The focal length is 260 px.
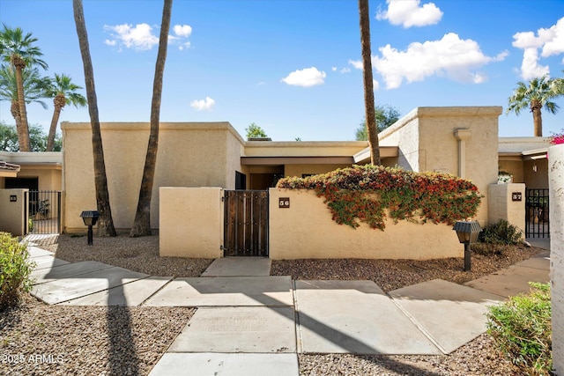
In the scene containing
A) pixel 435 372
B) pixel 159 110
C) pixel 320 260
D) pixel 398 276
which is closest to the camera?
pixel 435 372

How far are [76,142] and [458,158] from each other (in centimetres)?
1365

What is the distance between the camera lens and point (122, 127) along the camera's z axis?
9.91 meters

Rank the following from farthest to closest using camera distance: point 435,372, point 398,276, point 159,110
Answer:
point 159,110 → point 398,276 → point 435,372

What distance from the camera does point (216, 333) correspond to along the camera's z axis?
3193 mm

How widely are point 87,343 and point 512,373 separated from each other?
14.2 ft

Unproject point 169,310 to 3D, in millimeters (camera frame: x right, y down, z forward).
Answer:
(-1621, 1767, 3805)

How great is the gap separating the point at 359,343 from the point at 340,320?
54 cm

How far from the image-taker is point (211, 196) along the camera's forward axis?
21.9 feet

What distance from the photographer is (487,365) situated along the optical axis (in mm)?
2596

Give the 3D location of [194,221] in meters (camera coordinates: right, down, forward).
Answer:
(-2.23, 0.85, 6.71)

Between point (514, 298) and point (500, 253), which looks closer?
point (514, 298)

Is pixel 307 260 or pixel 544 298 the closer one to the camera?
pixel 544 298

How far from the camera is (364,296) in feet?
14.2

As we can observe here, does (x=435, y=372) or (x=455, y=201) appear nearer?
(x=435, y=372)

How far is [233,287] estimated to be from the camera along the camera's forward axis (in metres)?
4.69

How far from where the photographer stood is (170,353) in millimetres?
2791

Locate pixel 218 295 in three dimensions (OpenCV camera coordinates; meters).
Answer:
(-1.04, 1.77, 4.35)

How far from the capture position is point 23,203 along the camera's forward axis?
9656mm

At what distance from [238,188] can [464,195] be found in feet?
27.8

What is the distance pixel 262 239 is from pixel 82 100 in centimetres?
2532

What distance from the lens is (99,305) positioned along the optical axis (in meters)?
3.91

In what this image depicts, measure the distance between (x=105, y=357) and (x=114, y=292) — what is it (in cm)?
201
